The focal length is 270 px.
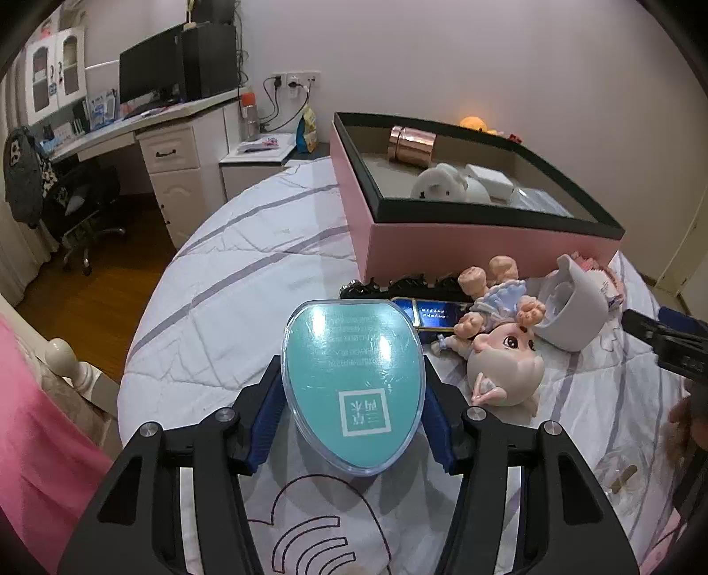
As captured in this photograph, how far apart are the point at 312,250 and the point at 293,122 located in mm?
1319

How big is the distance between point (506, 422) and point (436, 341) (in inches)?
2.30

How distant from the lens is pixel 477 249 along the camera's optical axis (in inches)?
6.07

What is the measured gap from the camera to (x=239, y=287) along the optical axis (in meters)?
0.15

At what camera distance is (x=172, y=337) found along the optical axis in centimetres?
12.7

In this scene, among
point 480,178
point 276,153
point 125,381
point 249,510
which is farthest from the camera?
point 276,153

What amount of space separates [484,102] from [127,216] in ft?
7.74

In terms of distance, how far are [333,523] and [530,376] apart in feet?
0.34

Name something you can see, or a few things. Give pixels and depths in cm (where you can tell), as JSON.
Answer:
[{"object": "doll", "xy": [500, 345], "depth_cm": 10.7}, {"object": "dark blue flat box", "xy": [432, 314], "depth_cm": 13.7}, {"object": "white heart-shaped cup", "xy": [575, 305], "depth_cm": 12.0}, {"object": "copper tin", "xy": [412, 146], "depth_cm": 27.4}, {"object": "monitor", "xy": [151, 75]}]

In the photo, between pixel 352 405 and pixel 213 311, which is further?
pixel 213 311

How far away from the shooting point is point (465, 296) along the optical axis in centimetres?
15.3

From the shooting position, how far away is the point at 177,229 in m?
1.10

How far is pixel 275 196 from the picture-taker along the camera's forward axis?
0.23 meters

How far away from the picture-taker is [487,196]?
0.18 m

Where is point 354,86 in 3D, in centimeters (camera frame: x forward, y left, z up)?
(103.0, -3.3, 97.7)

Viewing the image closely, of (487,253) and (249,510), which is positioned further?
(487,253)

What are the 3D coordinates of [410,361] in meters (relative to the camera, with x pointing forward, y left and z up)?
(0.096, -0.023, -0.026)

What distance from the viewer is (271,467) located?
91mm
